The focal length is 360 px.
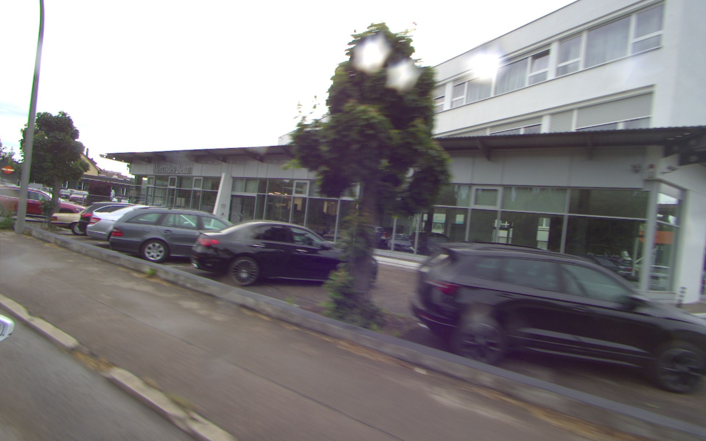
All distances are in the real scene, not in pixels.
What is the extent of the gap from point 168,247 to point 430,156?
7.55 m

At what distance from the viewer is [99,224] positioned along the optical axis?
11272 millimetres

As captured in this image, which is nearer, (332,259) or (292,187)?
(332,259)

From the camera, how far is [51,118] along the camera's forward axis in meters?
15.8

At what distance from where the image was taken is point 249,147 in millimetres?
21042

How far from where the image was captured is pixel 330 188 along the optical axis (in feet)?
22.2

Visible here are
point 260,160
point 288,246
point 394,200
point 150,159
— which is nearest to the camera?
point 394,200

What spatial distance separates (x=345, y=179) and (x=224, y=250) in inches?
124

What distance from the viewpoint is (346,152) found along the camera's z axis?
18.4 ft

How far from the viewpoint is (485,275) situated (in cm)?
500

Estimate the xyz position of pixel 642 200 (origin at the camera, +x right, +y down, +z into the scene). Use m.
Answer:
(11.22, -1.12, 14.16)

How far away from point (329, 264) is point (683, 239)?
1286 cm

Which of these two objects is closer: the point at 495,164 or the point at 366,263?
the point at 366,263

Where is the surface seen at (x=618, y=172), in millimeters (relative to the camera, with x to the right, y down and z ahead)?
(8944, -1881, 12301)

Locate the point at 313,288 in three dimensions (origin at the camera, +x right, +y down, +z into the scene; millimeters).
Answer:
(-991, 1340, 8688)

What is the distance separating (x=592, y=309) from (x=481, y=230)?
17541mm

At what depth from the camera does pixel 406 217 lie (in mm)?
6508

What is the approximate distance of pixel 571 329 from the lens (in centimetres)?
482

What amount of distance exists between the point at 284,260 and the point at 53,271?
419cm

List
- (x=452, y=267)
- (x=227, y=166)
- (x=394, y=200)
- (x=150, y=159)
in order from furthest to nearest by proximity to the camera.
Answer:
(x=150, y=159) → (x=227, y=166) → (x=394, y=200) → (x=452, y=267)

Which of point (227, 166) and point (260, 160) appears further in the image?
point (227, 166)

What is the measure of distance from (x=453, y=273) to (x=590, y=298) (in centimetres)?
181

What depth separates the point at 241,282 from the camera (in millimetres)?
8031
